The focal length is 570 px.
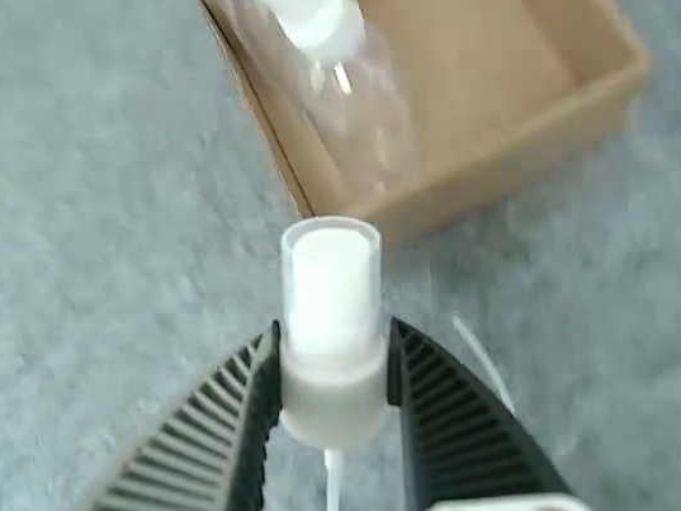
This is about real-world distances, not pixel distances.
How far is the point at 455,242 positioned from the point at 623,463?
120mm

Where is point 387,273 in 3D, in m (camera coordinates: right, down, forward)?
(0.023, 0.009, 0.280)

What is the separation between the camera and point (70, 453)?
315 mm

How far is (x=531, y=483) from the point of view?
0.272ft

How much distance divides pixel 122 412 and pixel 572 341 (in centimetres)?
23.6

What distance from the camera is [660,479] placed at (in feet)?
0.748

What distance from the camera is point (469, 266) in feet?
0.892

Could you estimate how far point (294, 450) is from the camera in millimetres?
271

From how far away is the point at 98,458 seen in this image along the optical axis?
309 millimetres

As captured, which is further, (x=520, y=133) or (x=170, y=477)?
(x=520, y=133)

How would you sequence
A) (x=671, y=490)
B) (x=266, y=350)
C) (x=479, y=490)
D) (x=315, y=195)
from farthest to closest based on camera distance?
(x=315, y=195), (x=671, y=490), (x=266, y=350), (x=479, y=490)

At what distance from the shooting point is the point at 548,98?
29.1 centimetres

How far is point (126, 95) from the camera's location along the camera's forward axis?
1.287ft

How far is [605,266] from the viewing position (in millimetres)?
259

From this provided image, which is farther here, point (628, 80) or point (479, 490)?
point (628, 80)

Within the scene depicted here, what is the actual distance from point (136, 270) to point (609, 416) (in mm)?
263

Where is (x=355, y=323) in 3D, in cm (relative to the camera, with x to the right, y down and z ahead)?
(0.3, 1.4, 11.5)

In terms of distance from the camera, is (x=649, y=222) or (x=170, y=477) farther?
(x=649, y=222)

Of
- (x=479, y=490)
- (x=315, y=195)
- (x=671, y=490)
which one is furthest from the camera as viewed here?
(x=315, y=195)

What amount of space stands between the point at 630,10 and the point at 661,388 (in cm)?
19.0

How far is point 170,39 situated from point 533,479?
15.34 inches

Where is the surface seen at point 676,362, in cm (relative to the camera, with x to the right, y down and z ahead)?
(14.4, 4.6, 24.0)

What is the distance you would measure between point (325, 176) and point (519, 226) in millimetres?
108
